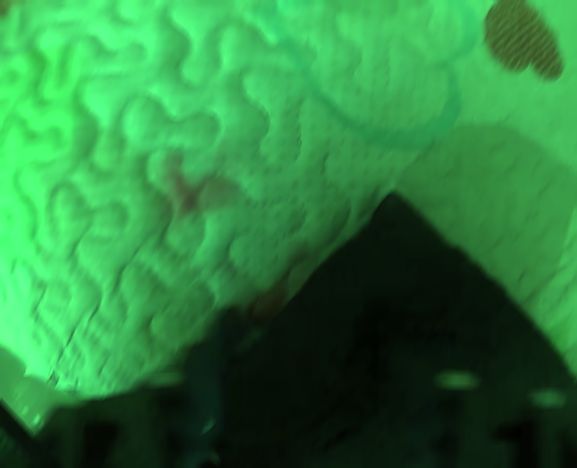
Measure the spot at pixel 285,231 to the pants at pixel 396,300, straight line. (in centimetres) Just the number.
4.1
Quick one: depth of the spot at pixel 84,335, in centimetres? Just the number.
10.0
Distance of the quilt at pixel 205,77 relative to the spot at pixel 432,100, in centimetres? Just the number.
7.5
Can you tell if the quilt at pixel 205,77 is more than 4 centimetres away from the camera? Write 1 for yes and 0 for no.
1
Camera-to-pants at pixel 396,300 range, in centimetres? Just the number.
9.8
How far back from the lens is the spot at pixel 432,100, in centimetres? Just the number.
9.7
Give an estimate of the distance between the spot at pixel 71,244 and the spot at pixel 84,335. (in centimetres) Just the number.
3.5
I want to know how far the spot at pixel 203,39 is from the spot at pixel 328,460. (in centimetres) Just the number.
14.8
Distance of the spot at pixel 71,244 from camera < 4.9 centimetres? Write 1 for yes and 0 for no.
0
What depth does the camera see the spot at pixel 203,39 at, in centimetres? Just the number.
8.6
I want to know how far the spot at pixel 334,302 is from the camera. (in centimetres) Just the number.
9.8
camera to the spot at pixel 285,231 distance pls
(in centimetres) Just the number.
9.9
